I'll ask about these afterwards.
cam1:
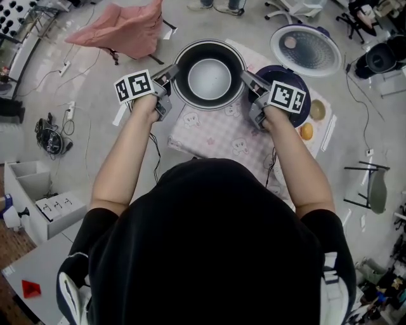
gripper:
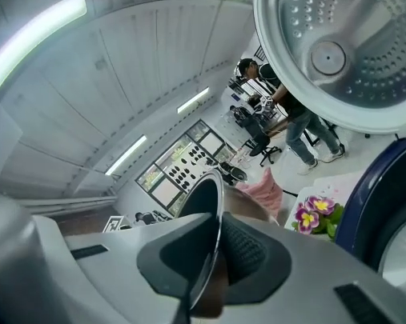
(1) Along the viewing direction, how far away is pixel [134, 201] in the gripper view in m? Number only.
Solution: 4.00
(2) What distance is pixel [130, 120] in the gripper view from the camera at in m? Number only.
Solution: 2.40
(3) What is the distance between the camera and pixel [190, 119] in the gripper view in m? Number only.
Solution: 4.68
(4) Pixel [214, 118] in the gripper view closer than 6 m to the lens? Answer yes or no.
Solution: Yes
